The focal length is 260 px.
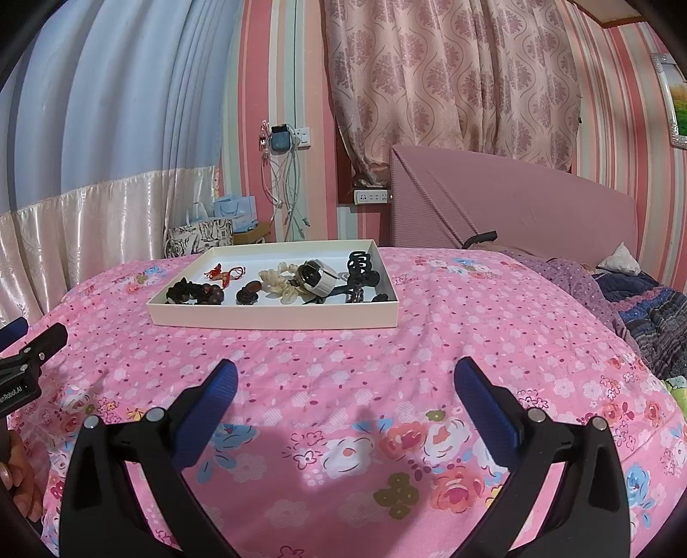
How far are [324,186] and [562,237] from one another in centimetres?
125.2

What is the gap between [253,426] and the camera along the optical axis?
170 mm

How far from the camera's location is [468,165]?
98.1 cm

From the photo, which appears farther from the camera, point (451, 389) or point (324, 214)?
point (324, 214)

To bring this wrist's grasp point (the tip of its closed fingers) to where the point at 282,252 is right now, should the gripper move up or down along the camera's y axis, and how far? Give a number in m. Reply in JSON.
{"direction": "up", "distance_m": 0.093}

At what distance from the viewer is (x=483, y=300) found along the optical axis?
0.326m

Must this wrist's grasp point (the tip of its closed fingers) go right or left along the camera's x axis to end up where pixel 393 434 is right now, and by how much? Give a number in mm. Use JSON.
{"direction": "right", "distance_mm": 34}

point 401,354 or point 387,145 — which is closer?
point 401,354

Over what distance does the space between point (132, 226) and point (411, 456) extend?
819 millimetres

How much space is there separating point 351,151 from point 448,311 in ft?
2.994

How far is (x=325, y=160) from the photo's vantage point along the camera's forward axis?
3.458 feet

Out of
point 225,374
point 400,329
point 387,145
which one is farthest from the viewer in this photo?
point 387,145

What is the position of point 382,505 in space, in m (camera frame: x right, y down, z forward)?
(0.022, 0.130, 0.111)

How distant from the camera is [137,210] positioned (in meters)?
0.559

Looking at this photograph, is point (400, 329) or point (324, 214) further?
point (324, 214)

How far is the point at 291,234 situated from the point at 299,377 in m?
1.028

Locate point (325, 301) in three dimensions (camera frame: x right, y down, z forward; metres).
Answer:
(-0.026, 0.026, 0.350)

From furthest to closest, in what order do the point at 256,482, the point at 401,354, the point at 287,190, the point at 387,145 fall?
the point at 287,190, the point at 387,145, the point at 401,354, the point at 256,482

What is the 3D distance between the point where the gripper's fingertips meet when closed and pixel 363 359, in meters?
0.125

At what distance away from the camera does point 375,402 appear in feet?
0.640

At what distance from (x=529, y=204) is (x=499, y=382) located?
1195 mm

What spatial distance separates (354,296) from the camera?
1.112 feet

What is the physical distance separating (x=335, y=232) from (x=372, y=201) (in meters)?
0.223

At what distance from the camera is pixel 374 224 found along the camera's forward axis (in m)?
1.173

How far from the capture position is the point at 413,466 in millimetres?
136

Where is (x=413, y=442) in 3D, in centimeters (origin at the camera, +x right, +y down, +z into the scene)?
(4.8, 11.1, 15.5)

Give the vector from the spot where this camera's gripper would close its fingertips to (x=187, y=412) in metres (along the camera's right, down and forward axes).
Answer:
(-0.051, 0.005, -0.063)
